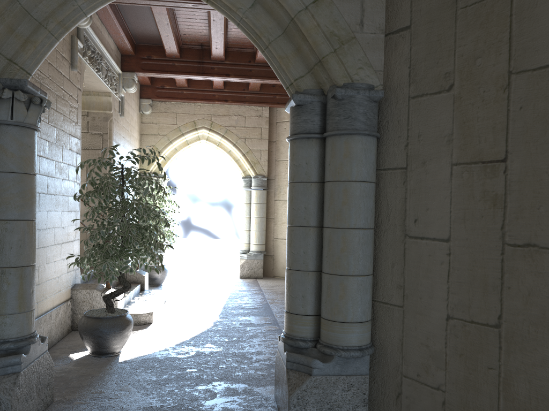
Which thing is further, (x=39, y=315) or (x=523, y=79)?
(x=39, y=315)

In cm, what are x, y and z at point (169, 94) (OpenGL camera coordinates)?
(-171, 217, -776)

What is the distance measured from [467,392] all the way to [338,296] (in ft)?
2.30

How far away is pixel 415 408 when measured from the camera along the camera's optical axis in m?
2.26

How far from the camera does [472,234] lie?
2023 millimetres

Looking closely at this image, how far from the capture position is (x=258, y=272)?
812 centimetres

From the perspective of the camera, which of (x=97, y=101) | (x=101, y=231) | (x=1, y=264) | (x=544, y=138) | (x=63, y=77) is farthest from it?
(x=97, y=101)

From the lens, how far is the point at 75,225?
14.5 feet

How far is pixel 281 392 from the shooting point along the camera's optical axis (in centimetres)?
258

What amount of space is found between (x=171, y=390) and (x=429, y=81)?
230 cm

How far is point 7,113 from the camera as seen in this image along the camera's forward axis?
227cm

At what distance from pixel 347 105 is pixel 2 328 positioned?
6.56 feet

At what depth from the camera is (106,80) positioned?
17.6 feet

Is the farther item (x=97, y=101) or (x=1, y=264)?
(x=97, y=101)

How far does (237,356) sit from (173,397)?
0.91m

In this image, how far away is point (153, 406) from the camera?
2704mm

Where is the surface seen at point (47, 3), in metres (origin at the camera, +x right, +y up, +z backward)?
(-1.10, 1.09, -2.30)

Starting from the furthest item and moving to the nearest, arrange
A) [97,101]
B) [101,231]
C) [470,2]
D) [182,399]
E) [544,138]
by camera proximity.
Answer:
[97,101] → [101,231] → [182,399] → [470,2] → [544,138]

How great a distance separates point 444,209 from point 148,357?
99.1 inches

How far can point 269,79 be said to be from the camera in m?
6.45

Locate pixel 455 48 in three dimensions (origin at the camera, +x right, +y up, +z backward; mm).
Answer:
(799, 790, -2090)

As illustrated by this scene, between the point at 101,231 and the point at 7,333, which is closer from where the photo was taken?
the point at 7,333

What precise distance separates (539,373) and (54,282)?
11.5ft
